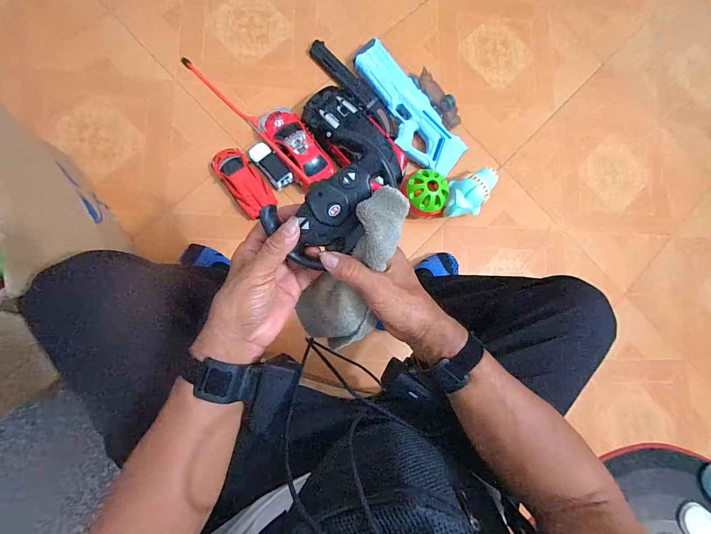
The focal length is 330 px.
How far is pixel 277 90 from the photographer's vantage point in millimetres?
867

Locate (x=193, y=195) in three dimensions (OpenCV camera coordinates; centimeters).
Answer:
(-39.9, -17.7, 81.1)

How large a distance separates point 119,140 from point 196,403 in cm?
79.7

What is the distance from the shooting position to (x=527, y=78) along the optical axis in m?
0.975

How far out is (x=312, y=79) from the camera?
87.6 cm

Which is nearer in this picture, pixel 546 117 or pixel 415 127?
pixel 415 127

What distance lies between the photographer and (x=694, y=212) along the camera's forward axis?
3.234 ft

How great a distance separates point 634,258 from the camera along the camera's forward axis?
3.117 feet

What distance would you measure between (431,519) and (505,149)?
0.918m

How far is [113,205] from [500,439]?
918mm

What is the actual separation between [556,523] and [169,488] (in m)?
0.331

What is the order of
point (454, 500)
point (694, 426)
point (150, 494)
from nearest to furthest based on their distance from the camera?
point (150, 494) → point (454, 500) → point (694, 426)

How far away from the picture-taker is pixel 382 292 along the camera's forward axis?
309 mm

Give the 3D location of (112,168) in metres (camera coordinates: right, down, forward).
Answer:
(-0.586, -0.239, 0.793)

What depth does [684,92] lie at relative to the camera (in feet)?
3.369

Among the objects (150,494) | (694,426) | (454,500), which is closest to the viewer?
(150,494)

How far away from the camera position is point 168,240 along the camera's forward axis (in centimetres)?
80.5

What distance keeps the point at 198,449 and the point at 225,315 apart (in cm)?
12.0

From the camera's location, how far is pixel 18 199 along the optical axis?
403 millimetres

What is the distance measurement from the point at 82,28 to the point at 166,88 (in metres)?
0.254

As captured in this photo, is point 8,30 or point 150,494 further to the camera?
point 8,30

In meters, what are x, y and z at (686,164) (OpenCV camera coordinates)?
(1.005, -0.310, 1.013)
